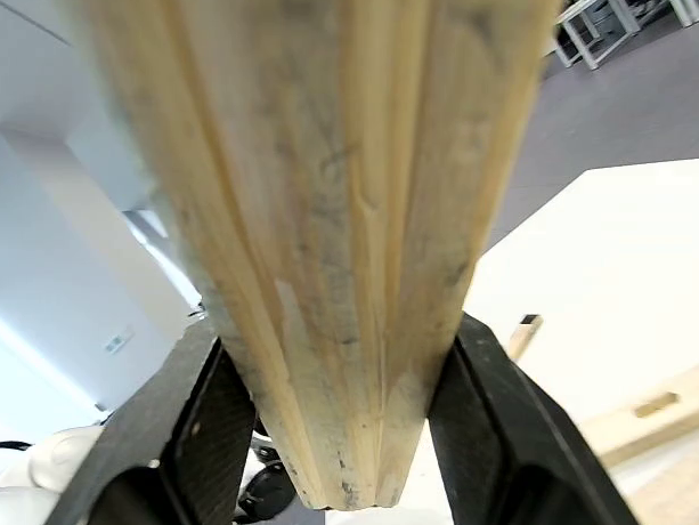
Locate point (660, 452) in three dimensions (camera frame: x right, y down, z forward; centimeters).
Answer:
(23.9, 14.6, 25.7)

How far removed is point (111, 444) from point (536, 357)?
46.0cm

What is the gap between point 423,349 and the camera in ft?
0.212

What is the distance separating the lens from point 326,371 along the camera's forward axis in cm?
6.5

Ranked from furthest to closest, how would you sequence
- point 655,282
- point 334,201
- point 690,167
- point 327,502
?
point 690,167
point 655,282
point 327,502
point 334,201

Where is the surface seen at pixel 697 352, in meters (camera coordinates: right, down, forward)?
(0.301, 0.077, 0.297)

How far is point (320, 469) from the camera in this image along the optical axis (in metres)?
0.094

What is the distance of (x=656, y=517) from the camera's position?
0.206 meters

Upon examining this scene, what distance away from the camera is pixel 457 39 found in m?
0.041

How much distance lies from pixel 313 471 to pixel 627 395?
340 mm

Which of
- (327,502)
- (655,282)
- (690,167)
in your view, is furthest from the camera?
(690,167)

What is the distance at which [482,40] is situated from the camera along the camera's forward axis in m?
0.041

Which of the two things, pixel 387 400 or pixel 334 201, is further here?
pixel 387 400

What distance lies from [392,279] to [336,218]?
0.53 inches

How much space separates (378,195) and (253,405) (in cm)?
6.1

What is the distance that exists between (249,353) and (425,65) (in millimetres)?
52

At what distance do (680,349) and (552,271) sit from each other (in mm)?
232

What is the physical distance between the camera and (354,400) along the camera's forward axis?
0.232 ft

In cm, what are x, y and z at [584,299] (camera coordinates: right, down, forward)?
(29.5, 4.7, 44.0)

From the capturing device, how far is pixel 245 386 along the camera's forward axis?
0.074m

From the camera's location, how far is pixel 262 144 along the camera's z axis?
1.75 inches

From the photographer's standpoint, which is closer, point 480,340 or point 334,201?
point 334,201

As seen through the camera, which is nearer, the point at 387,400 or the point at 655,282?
the point at 387,400
